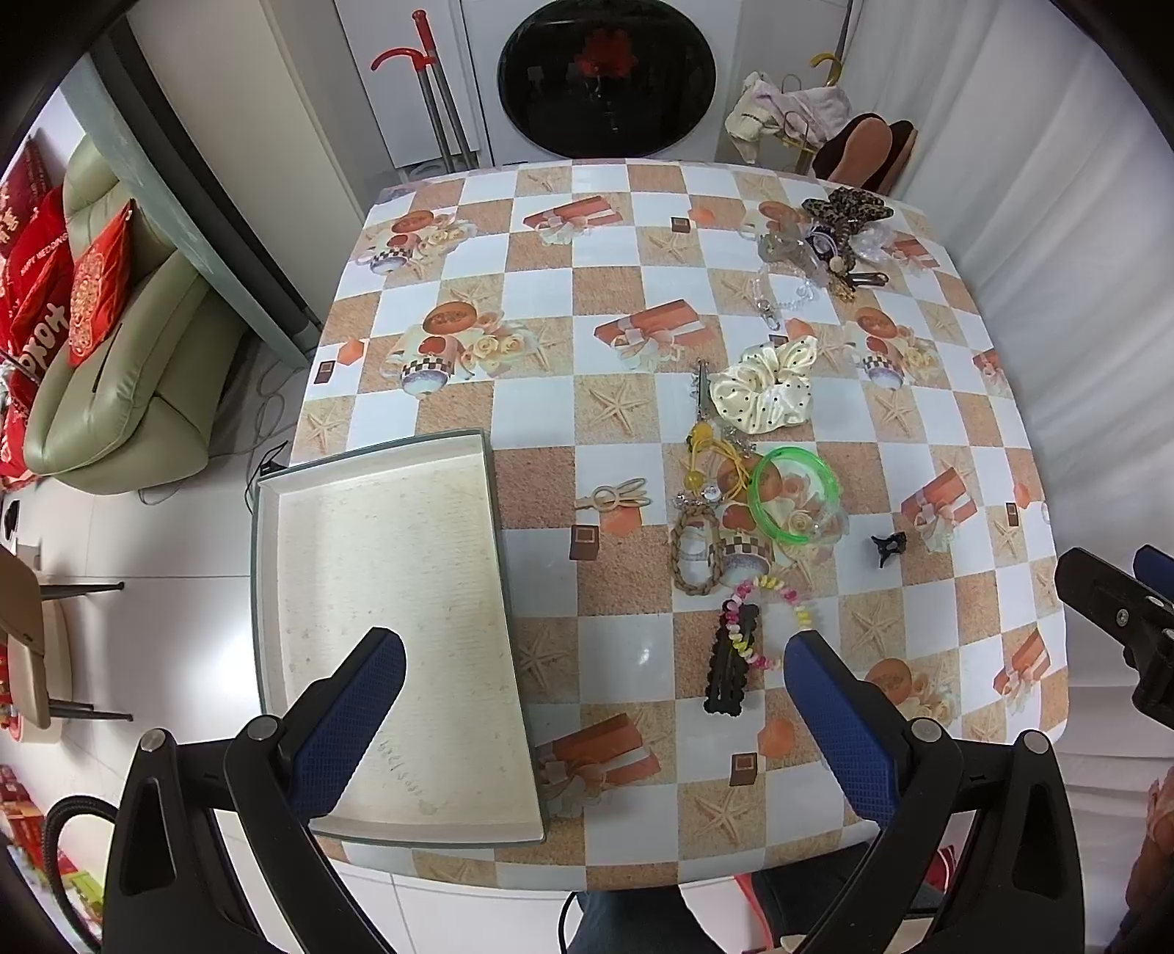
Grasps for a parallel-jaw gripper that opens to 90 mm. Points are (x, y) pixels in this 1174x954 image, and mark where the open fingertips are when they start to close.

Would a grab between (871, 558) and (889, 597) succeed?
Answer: No

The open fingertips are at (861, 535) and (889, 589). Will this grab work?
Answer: No

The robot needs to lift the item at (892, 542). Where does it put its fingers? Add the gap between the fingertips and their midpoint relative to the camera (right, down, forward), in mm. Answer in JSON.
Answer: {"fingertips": [[885, 524], [895, 572]], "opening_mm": 41, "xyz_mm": [244, 38, 311]}

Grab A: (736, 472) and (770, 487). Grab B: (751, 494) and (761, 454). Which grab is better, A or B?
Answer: A

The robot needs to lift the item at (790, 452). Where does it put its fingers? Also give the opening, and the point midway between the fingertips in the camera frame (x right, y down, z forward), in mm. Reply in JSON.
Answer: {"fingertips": [[736, 470], [770, 486]], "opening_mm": 30, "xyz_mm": [123, -18, 329]}

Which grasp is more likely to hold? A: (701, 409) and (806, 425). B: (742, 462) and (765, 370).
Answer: A

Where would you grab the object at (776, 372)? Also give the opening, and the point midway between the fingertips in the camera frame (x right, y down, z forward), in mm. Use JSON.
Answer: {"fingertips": [[718, 369], [810, 429]], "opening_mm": 90, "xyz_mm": [139, -83, 340]}

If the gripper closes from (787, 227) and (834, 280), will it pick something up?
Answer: No

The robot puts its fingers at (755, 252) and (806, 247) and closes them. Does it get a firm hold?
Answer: Yes

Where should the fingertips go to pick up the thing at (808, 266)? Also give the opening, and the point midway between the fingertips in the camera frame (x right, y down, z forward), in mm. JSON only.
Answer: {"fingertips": [[787, 272], [828, 271]], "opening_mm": 56, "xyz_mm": [226, -240, 390]}

